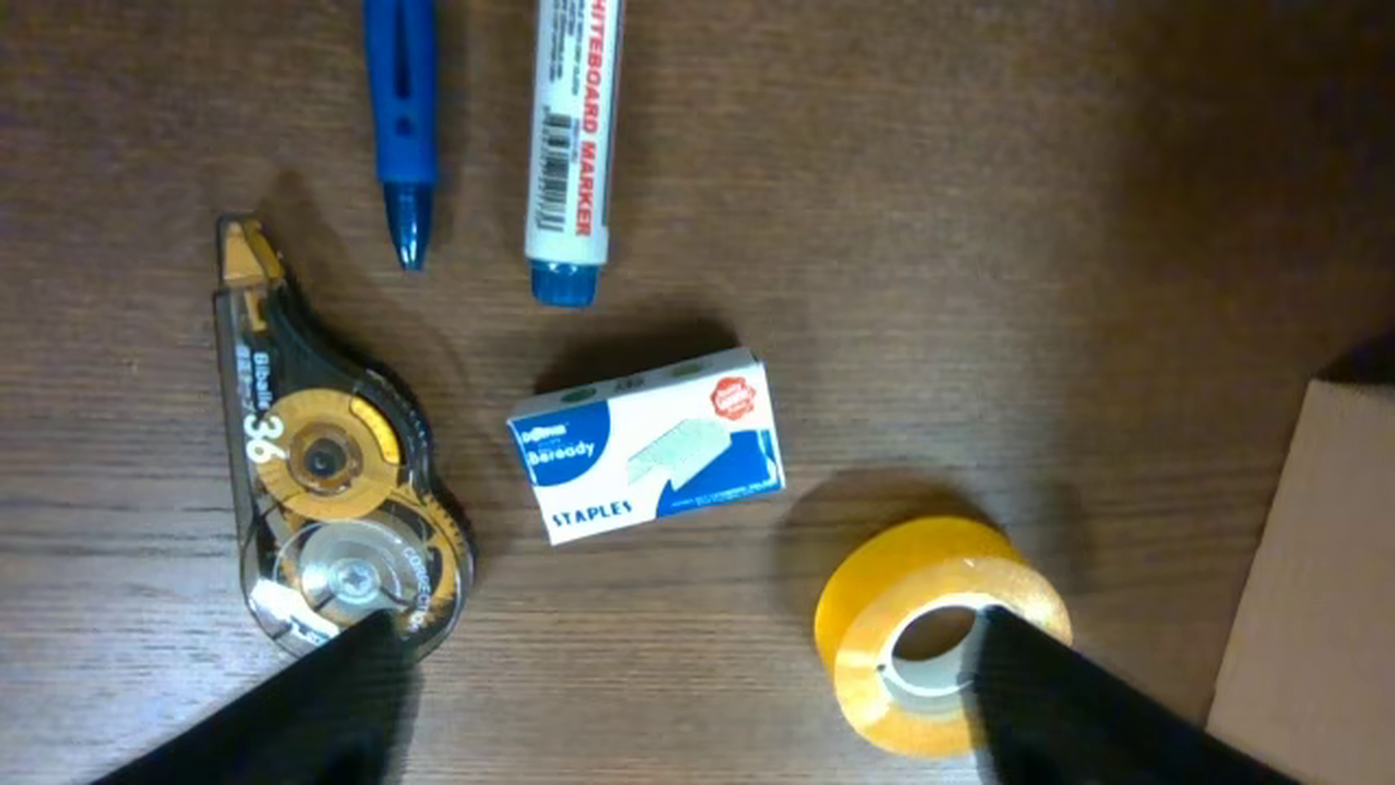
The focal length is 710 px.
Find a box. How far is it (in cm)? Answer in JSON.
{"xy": [646, 445], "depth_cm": 14.5}
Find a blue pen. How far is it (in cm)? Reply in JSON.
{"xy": [399, 155], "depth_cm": 13.2}
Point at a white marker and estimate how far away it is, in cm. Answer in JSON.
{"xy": [574, 151], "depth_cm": 12.9}
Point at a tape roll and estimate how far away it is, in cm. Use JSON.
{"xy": [938, 565], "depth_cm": 15.5}
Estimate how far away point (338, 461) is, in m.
0.146
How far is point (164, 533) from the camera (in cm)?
16.2
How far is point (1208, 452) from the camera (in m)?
0.173
